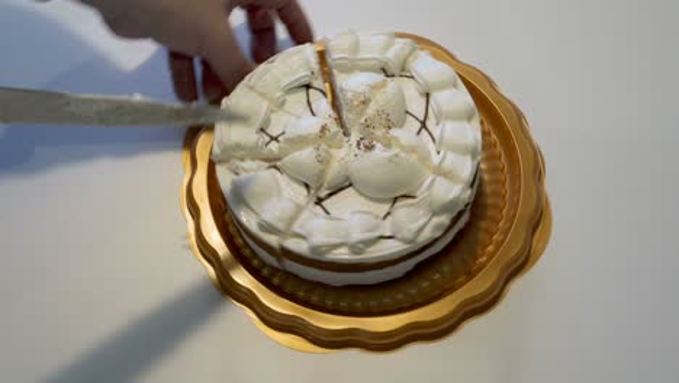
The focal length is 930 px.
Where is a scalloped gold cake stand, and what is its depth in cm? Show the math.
Position in the image: (402, 298)
Edge pixels: (219, 289), (547, 208)
Size in pixels = sqrt((547 - 219)^2 + (289 - 208)^2) = 338 px
Physical size ≈ 22.6 cm
Distance from the camera = focal length * physical size / size in pixels = 930 * 22.6 / 338 = 62.2 cm
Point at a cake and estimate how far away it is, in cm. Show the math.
Position in the image: (348, 157)
Edge pixels: (224, 192), (479, 122)
Size in pixels = sqrt((479 - 224)^2 + (192 - 122)^2) = 264 px
Physical size ≈ 17.3 cm
Distance from the camera = focal length * physical size / size in pixels = 930 * 17.3 / 264 = 60.9 cm
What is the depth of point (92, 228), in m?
0.681
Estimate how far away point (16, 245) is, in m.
0.678
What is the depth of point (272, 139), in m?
0.624
